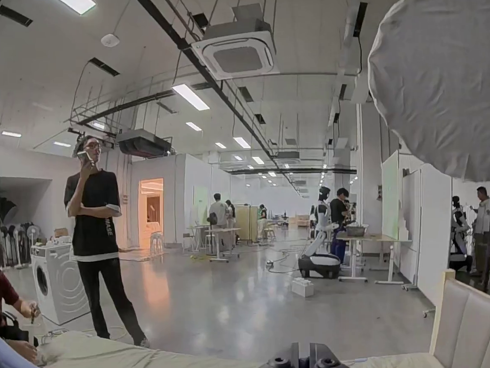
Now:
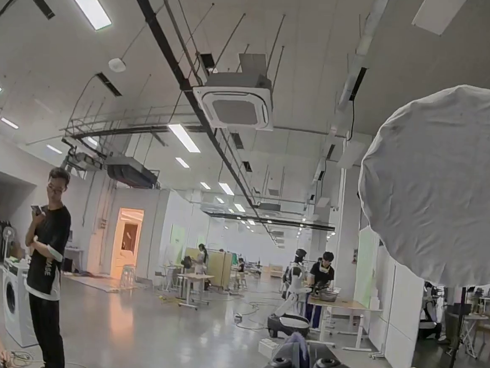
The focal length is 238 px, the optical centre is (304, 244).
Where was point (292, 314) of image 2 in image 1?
[322, 252]
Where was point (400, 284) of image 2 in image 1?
[427, 213]
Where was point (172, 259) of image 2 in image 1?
[198, 219]
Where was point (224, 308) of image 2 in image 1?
[255, 258]
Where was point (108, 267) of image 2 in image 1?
[136, 240]
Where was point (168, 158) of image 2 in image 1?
[178, 124]
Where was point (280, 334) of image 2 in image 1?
[311, 273]
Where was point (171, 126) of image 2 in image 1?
[176, 88]
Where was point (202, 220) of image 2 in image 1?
[223, 179]
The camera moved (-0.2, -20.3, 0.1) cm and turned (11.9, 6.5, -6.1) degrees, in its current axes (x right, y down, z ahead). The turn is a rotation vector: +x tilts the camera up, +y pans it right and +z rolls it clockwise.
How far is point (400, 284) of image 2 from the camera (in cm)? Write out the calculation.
Match in image 1: (427, 213)
Lens distortion: too large to triangulate
Estimated depth ≈ 303.3 cm
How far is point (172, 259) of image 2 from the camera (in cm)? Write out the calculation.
Match in image 1: (198, 219)
Lens distortion: too large to triangulate
Estimated depth ≈ 665.9 cm
